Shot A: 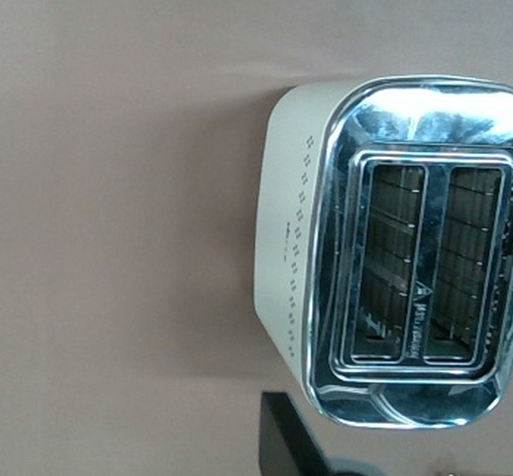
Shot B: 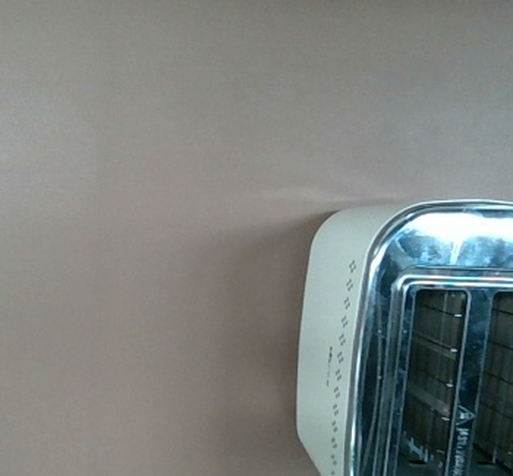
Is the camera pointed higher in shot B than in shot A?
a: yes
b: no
a
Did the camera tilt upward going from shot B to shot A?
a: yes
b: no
b
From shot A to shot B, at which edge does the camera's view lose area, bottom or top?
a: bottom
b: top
a
